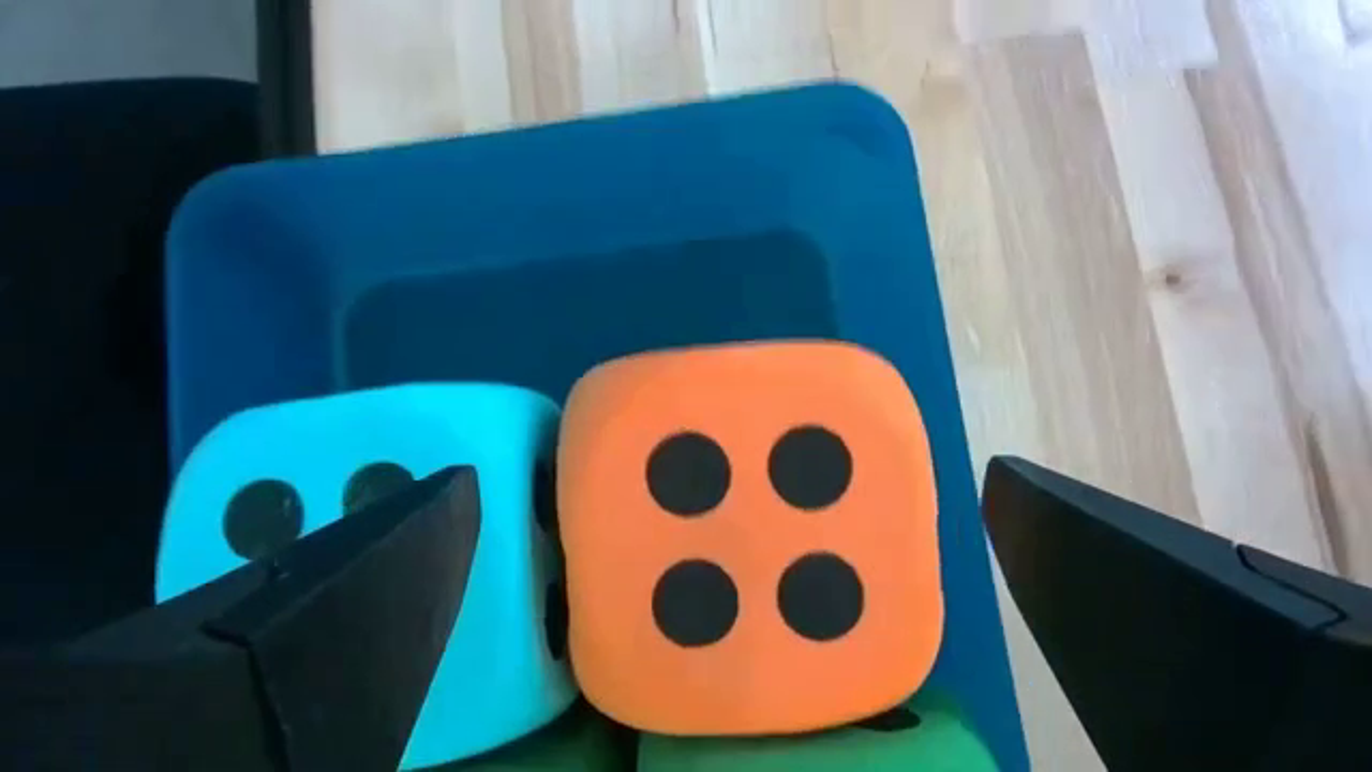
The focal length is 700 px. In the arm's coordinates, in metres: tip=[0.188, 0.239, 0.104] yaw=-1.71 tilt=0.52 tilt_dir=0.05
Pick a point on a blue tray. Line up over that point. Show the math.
Blue tray: at (622, 236)
Spot straight below the gripper: (751, 497)
Offset right in the picture ≈ -0.042 m
Offset up in the picture ≈ 0.084 m
Picture right, in the arm's axes = (cos(yaw), sin(yaw)) = (cos(-1.71), sin(-1.71)) = (-0.139, -0.990)
Picture up, in the arm's axes = (-sin(yaw), cos(yaw)) = (0.990, -0.139)
Move = offset right × picture right + offset up × picture up = -0.042 × (-0.139, -0.990) + 0.084 × (0.990, -0.139) = (0.089, 0.030) m
New position = tip + move = (0.188, 0.239) + (0.089, 0.030) = (0.277, 0.269) m
Distance to move = √(0.089² + 0.030²) = 0.094 m
Lined up before the move (within 0.02 m)? 0.094 ≥ 0.02, so no
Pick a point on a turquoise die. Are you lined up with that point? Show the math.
Turquoise die: at (322, 453)
Spot straight below the gripper: (751, 497)
Offset right in the picture ≈ -0.089 m
Offset up in the picture ≈ 0.009 m
Picture right, in the arm's axes = (cos(yaw), sin(yaw)) = (cos(-1.71), sin(-1.71)) = (-0.139, -0.990)
Picture up, in the arm's axes = (-sin(yaw), cos(yaw)) = (0.990, -0.139)
Move = offset right × picture right + offset up × picture up = -0.089 × (-0.139, -0.990) + 0.009 × (0.990, -0.139) = (0.021, 0.087) m
New position = tip + move = (0.188, 0.239) + (0.021, 0.087) = (0.209, 0.326) m
Distance to move = √(0.021² + 0.087²) = 0.089 m
Lined up (within 0.02 m)? 0.089 ≥ 0.02, so no
